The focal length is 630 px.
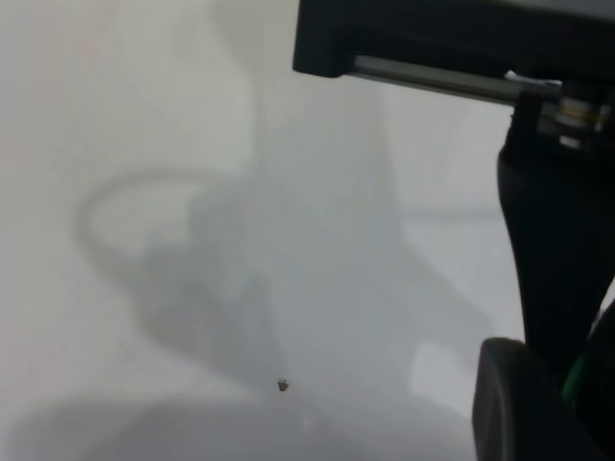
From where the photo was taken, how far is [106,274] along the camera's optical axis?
238mm

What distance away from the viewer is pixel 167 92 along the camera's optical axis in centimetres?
28.0

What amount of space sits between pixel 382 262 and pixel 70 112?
145mm

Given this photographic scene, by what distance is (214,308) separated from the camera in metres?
0.244

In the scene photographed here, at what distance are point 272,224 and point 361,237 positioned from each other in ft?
0.133

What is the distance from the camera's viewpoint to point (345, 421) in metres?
0.243

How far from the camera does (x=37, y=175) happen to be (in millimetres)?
247

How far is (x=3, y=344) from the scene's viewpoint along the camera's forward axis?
0.723 feet

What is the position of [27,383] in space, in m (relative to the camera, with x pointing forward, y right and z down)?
(0.218, -0.096, 0.053)

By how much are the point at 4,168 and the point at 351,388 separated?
159 millimetres

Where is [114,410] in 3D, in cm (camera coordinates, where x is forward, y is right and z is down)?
(22.2, -6.8, 6.3)

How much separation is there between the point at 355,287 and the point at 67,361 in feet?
0.380

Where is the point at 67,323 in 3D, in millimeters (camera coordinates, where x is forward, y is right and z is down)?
(228, -86, 34)

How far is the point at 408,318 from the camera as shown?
0.268 metres

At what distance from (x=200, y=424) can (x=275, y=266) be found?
2.72 inches

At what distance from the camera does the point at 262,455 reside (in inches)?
9.04

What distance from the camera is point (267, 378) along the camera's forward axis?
0.784ft

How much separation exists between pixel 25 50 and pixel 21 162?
54 mm
